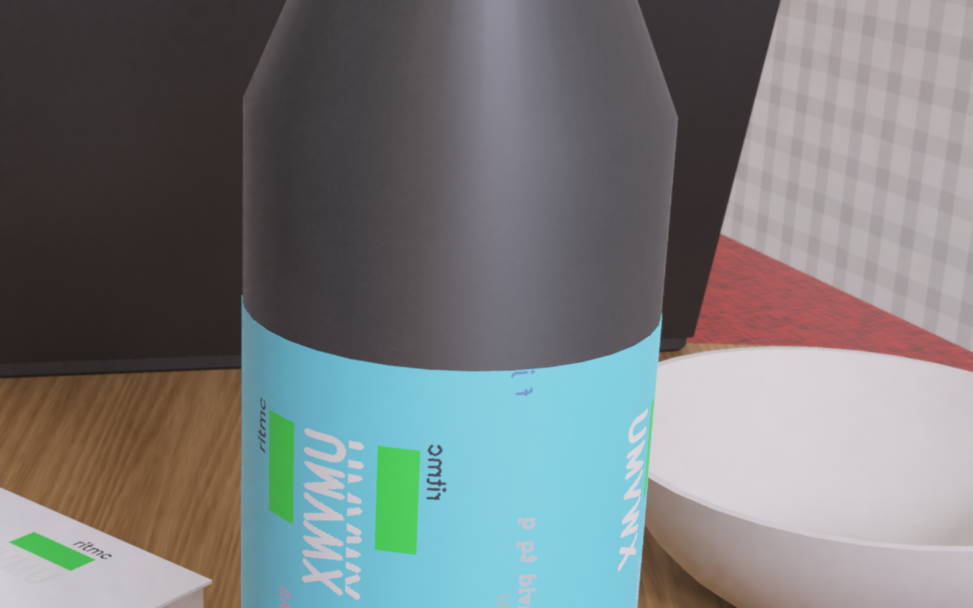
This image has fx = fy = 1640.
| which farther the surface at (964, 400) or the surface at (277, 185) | The surface at (964, 400). |
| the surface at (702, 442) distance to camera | 56.4 centimeters. |
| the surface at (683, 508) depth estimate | 45.9 centimeters. |
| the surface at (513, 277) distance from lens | 25.9 centimeters. |
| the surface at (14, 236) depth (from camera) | 62.4 centimeters. |
